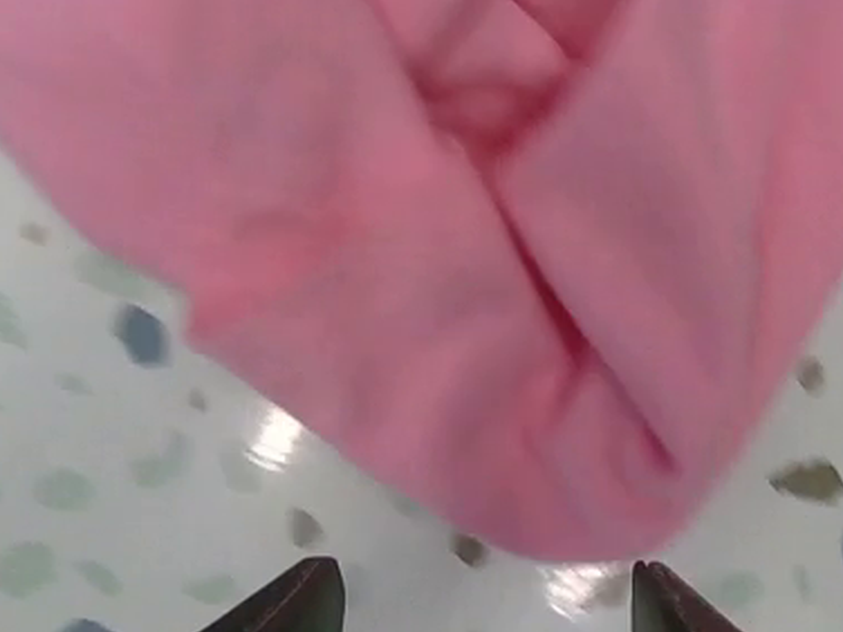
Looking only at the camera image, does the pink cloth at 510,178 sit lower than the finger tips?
No.
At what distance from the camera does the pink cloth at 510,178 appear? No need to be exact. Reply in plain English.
The camera is 18 centimeters from the pink cloth at 510,178.
